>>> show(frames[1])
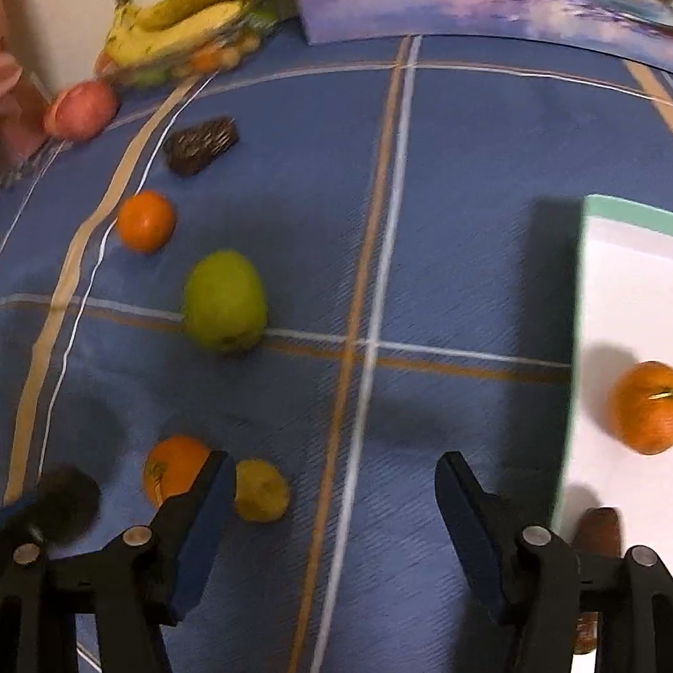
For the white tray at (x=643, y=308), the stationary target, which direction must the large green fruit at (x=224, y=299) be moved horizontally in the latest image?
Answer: right
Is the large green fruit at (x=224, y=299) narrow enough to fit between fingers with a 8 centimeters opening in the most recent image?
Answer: yes
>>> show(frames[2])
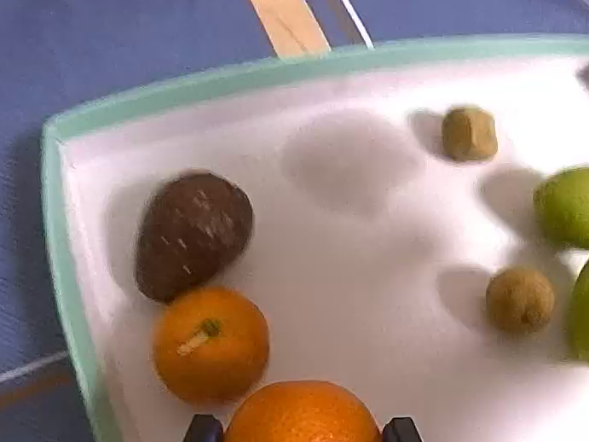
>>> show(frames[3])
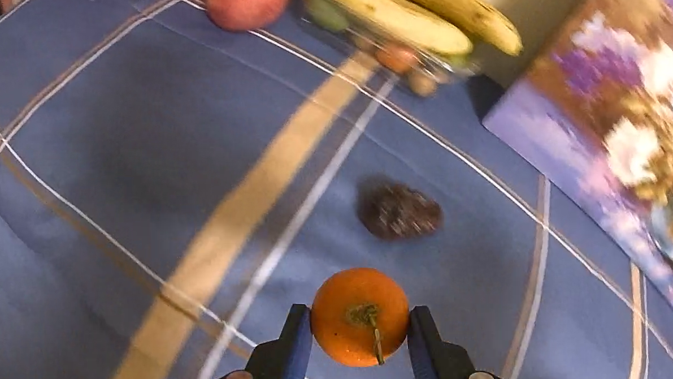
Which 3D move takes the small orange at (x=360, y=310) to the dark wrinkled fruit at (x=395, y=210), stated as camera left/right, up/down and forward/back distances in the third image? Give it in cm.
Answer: right by 2.4 centimeters, then up by 3.5 centimeters, then forward by 11.3 centimeters
